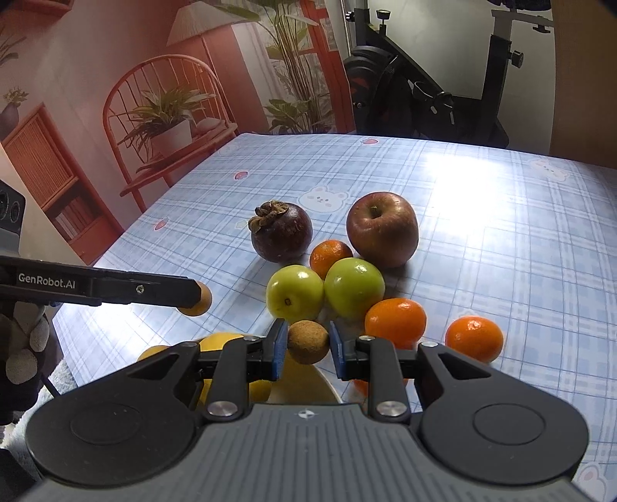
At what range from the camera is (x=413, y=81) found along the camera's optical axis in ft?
2.843

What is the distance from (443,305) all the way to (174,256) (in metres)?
0.326

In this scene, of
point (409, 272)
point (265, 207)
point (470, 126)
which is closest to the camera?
point (409, 272)

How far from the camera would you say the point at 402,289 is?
22.8cm

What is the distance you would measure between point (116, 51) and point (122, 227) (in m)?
0.589

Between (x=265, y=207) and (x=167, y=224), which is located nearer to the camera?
(x=265, y=207)

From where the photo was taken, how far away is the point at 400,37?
1.011 m

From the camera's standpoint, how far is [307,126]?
1.043 metres

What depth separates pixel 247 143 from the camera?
1.938 ft

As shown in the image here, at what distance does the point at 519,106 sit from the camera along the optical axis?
793 millimetres

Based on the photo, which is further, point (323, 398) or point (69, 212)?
point (69, 212)

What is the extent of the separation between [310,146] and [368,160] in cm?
13.3

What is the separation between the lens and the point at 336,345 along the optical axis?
0.105 metres

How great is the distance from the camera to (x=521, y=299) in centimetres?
18.2

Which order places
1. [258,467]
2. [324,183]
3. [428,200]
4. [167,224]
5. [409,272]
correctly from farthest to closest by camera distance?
1. [167,224]
2. [324,183]
3. [428,200]
4. [409,272]
5. [258,467]

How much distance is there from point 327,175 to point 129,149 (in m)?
0.721

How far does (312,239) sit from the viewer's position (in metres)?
0.305

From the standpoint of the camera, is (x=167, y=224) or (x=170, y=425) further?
(x=167, y=224)

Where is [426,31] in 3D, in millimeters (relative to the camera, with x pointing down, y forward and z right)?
(-965, 894, 526)

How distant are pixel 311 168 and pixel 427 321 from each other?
293 mm

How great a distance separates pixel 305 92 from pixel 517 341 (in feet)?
3.481

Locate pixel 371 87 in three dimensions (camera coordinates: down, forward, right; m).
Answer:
(-0.689, 1.038, 0.272)

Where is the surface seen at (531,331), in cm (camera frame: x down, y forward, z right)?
(5.8, 16.2, 16.9)
